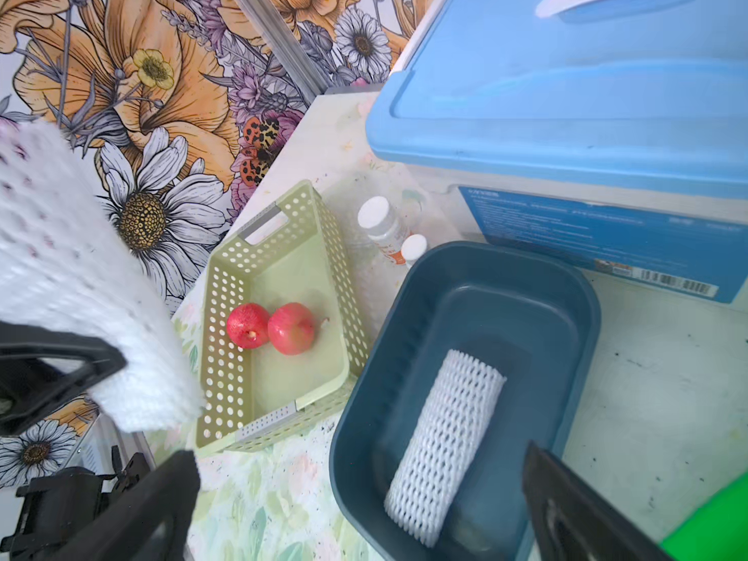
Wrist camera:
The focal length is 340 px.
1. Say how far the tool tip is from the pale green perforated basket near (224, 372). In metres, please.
roughly 0.403 metres
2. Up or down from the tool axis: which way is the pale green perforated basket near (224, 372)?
down
